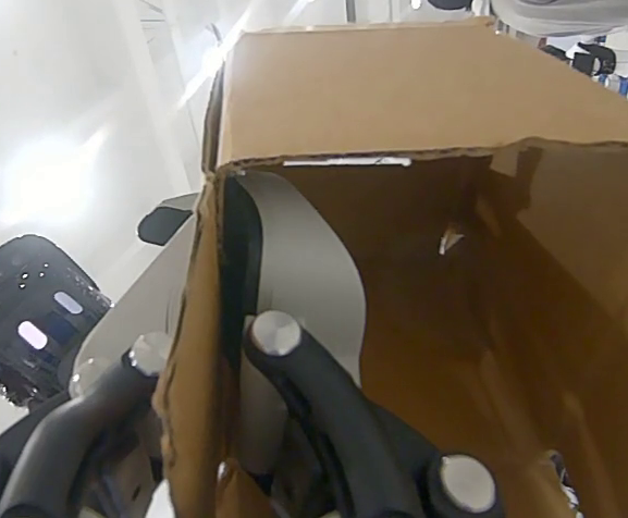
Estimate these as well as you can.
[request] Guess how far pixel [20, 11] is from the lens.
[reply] 123.6 inches
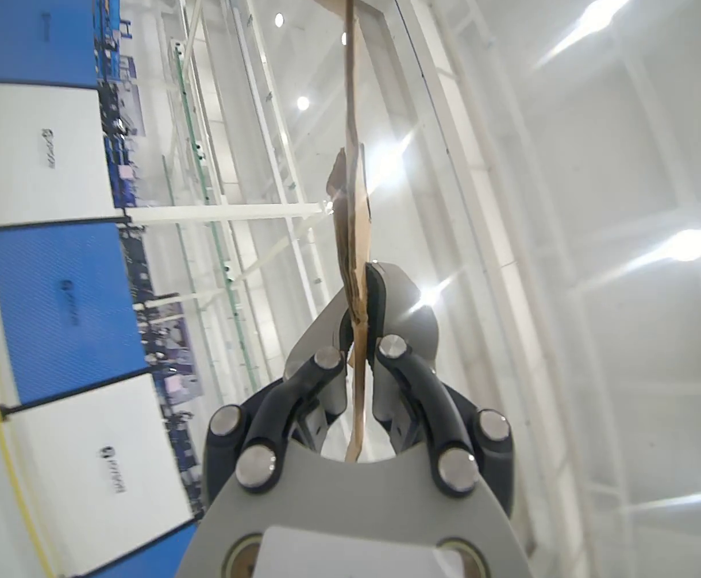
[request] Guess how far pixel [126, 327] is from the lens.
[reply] 100.1 inches
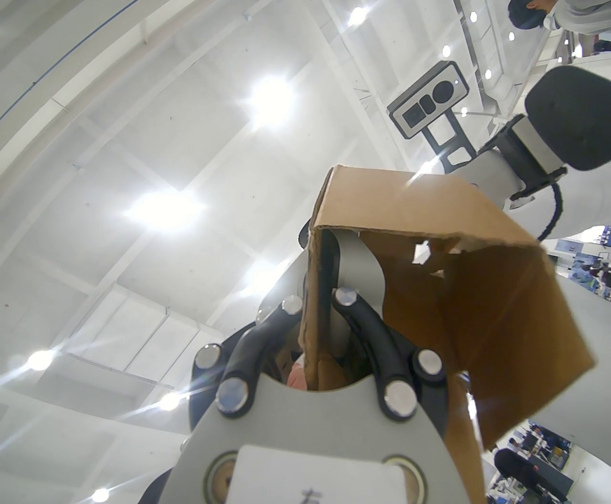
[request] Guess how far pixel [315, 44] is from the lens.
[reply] 137.7 inches
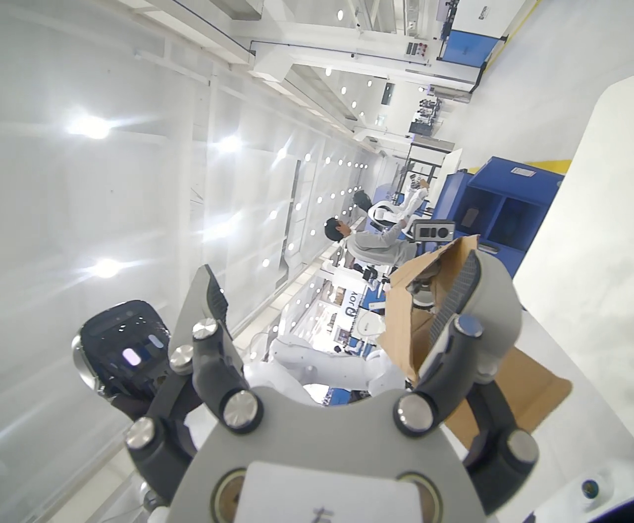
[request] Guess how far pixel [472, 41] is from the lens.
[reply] 161.6 inches
